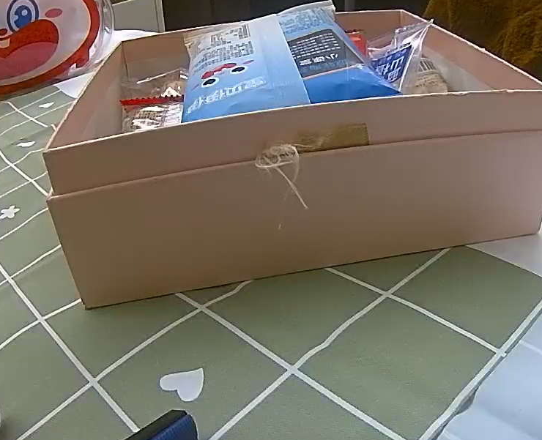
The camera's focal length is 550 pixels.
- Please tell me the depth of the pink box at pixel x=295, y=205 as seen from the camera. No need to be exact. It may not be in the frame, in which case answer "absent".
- 0.20 m
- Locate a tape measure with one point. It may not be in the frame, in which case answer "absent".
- absent
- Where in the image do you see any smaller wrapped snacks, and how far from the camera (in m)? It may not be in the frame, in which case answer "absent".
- x=149, y=106, 0.29 m
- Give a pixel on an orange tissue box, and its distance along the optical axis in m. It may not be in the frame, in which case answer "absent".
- absent
